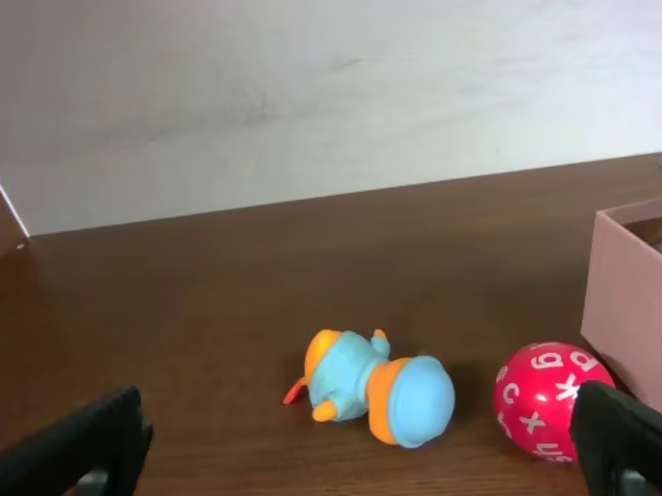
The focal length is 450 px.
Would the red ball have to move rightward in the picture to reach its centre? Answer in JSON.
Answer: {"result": "no"}
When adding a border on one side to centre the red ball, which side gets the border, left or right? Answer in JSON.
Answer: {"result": "right"}
